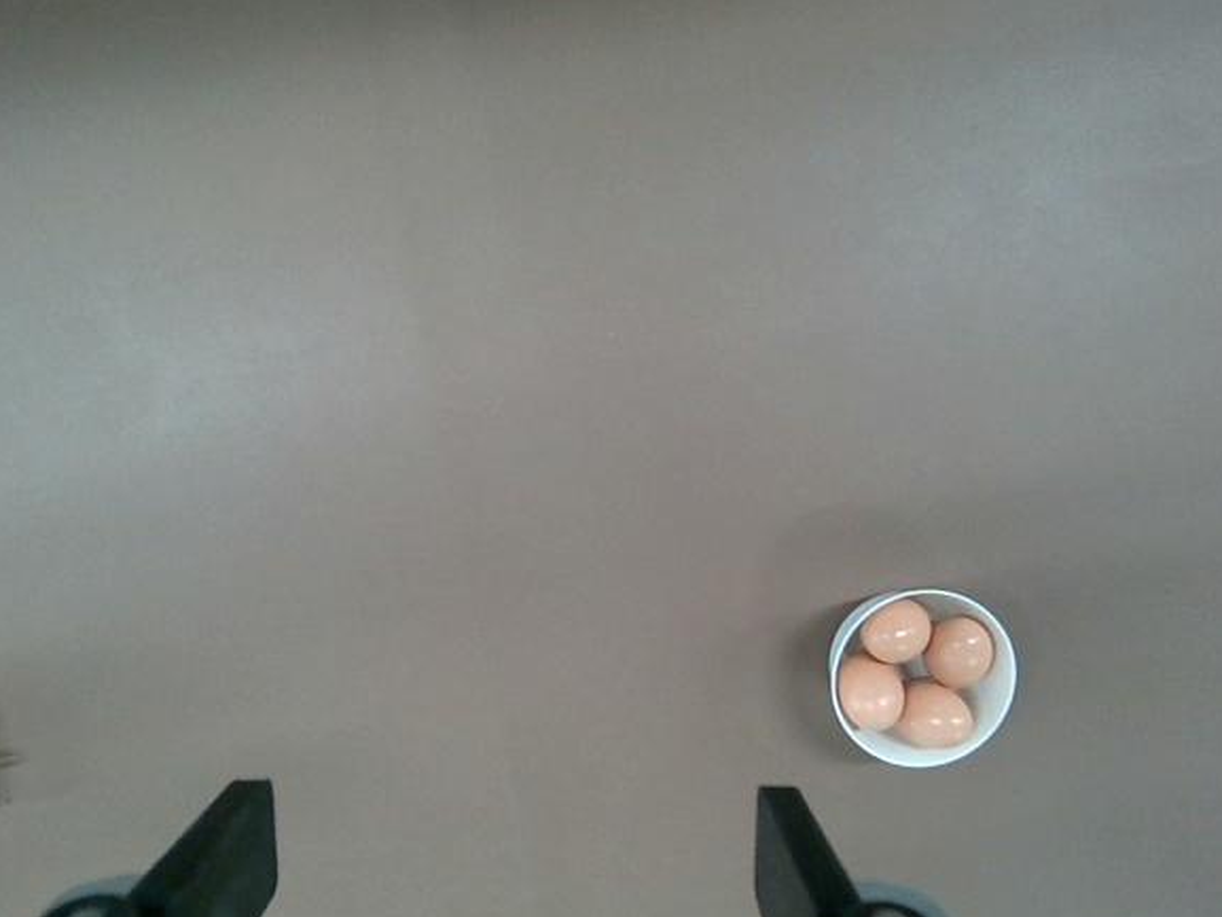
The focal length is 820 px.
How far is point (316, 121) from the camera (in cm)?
52.8
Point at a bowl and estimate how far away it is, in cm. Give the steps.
Position in the image: (987, 697)
Edges: (922, 589), (922, 767)
Size in the image = 767 - 589 = 178 px
Physical size: about 11.5 cm
Depth = focal length * physical size / size in the image = 820 * 11.5 / 178 = 53.0 cm
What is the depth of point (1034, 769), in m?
0.574
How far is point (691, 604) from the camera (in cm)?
56.4
